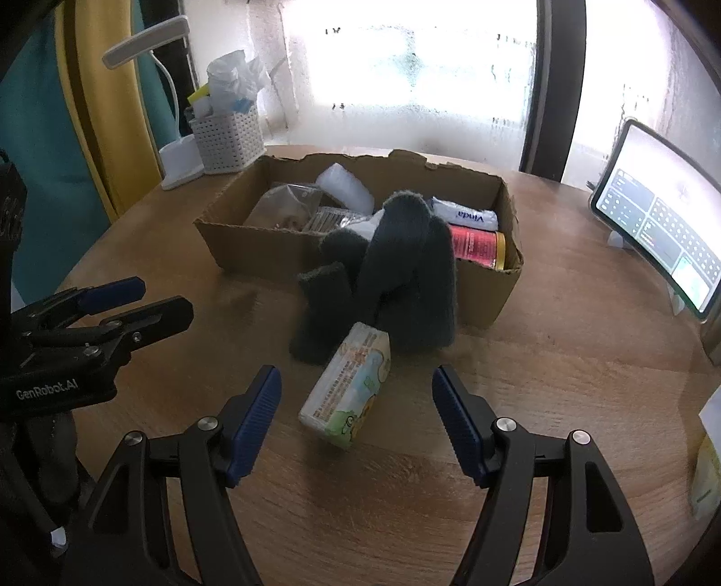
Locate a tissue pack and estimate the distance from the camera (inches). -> (349,383), 5.2 inches
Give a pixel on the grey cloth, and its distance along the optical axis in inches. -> (405,279), 6.1 inches
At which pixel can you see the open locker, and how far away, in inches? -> I can't find the open locker in this picture.
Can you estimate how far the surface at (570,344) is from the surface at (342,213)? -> Close to 8.9 inches.
